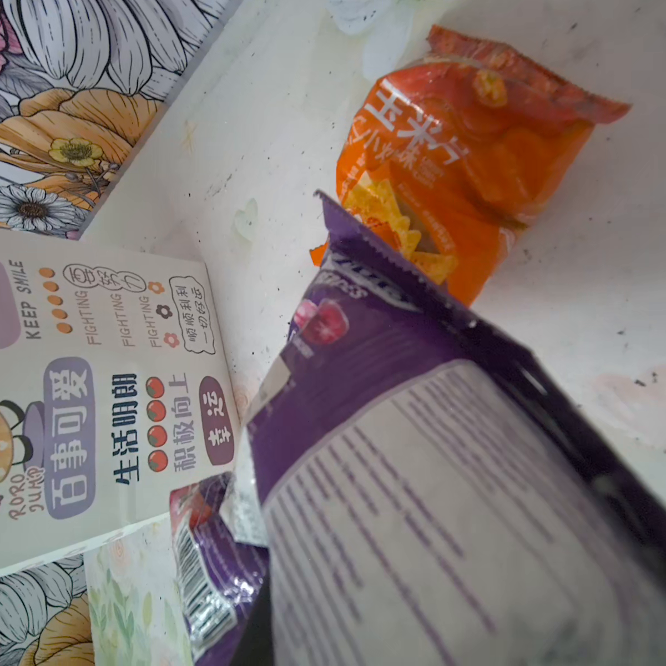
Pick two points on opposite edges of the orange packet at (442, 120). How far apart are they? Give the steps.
Actual size: about 8.6 cm
Opposite edges: (387, 75), (545, 204)
Apparent size = sqrt((545 - 387)^2 + (204 - 75)^2) = 204 px
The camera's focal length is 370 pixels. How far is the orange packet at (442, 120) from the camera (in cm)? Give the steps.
Distance from the camera = focal length * actual size / apparent size = 370 * 8.6 / 204 = 15.6 cm
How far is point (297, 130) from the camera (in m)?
0.288
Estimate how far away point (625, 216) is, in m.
0.162
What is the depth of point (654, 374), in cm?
15.8
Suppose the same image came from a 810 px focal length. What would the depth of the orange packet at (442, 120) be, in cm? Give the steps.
Distance from the camera = focal length * actual size / apparent size = 810 * 8.6 / 204 = 34.1 cm
